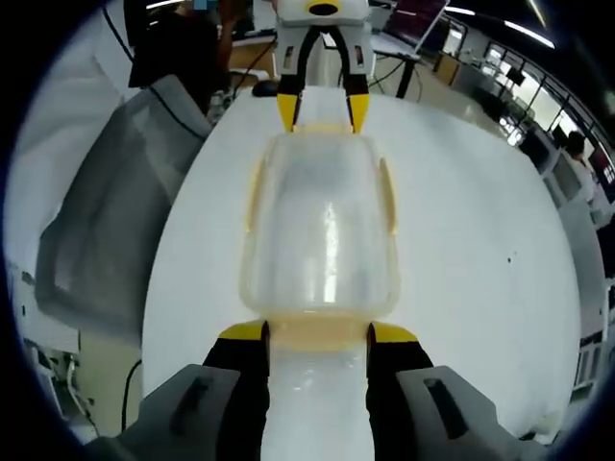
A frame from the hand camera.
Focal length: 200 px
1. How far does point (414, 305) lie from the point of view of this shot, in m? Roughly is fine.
0.21 m
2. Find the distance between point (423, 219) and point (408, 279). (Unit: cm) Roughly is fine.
10 cm
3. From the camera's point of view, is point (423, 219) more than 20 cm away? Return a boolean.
true
